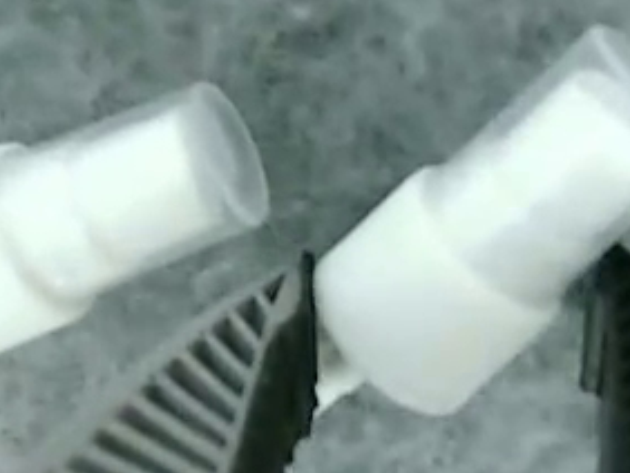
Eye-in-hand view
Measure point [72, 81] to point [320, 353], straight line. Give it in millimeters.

50 mm

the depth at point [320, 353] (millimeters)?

128 mm

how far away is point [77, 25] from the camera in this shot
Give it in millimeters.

135 mm

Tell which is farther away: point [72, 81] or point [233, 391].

point [72, 81]

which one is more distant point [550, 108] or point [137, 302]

point [137, 302]

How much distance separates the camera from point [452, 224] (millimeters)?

117 mm

